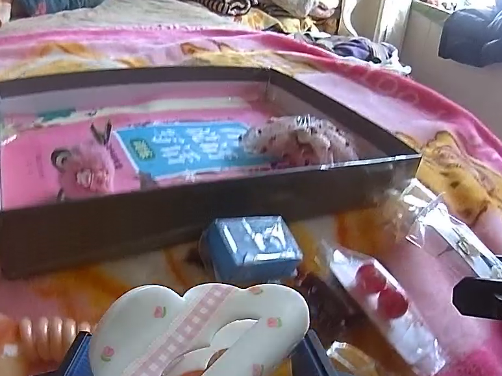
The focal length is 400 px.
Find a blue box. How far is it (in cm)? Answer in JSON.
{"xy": [245, 249], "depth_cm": 18.7}
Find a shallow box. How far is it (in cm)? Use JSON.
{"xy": [173, 185], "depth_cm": 18.9}
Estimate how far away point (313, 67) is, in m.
0.61
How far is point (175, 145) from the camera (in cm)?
30.4
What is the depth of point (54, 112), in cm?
34.9
